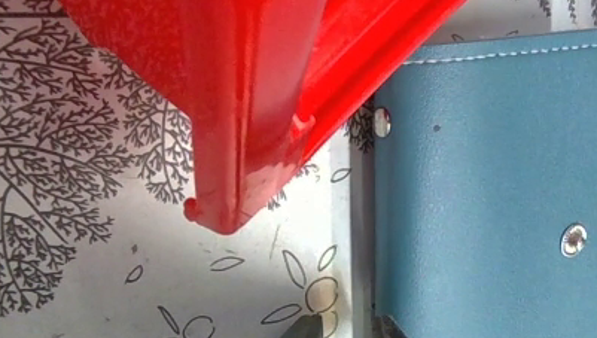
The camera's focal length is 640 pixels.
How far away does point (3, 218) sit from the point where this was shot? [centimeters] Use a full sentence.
Along the camera's viewing axis, point (3, 218) is 10.8 centimeters out.
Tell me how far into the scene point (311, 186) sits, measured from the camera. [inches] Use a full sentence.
Looking through the camera, point (311, 186) is about 5.6 inches away.
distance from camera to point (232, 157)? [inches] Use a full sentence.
Measured from the camera, point (232, 157) is 2.6 inches away.
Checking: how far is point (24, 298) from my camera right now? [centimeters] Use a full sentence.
Point (24, 298) sits 11.1 centimeters from the camera.
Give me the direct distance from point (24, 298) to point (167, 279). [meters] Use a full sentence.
The distance from point (24, 298) to point (167, 279) is 0.026 meters.
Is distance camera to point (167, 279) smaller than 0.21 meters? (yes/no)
Yes
